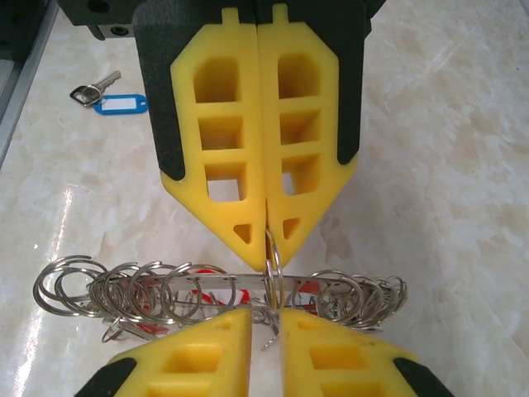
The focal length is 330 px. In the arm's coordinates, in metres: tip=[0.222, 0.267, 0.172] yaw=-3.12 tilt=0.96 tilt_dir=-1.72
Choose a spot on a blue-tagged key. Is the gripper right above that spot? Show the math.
Blue-tagged key: at (129, 103)
Where the gripper would land: (213, 354)
Gap right in the image ≈ -0.093 m
Gap up in the image ≈ 0.211 m
Image right, in the arm's axes = (cos(yaw), sin(yaw)) = (cos(-3.12), sin(-3.12)) = (-1.000, -0.022)
Image up, in the arm's axes = (-sin(yaw), cos(yaw)) = (0.022, -1.000)
Move = gap right × image right + gap up × image up = -0.093 × (-1.000, -0.022) + 0.211 × (0.022, -1.000) = (0.098, -0.209) m
Target = tip + move = (0.222, 0.267) + (0.098, -0.209) = (0.320, 0.058) m
Length of the move = √(0.098² + (-0.209)²) = 0.231 m
Lined up (within 0.02 m)? 0.231 ≥ 0.02, so no
